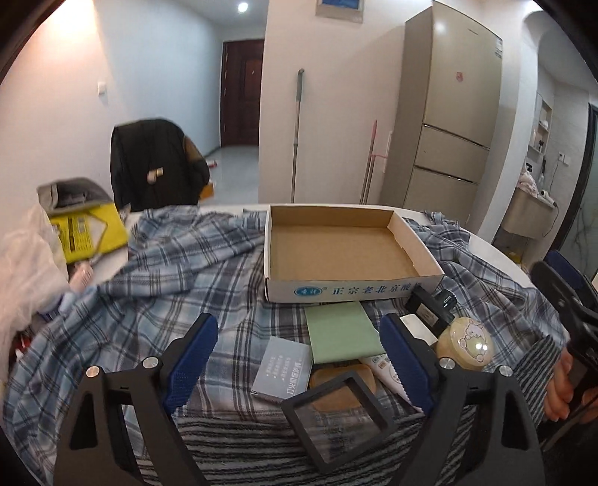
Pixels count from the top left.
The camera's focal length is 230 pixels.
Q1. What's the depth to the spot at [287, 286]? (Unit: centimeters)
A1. about 25.3 cm

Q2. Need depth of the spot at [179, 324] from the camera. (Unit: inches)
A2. about 9.4 in

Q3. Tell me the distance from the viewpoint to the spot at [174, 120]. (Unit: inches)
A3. about 85.7 in

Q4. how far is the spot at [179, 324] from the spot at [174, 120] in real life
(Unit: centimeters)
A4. about 292.9 cm

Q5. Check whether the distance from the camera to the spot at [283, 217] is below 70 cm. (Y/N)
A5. Y

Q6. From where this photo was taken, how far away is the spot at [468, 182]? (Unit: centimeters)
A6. about 109.4 cm

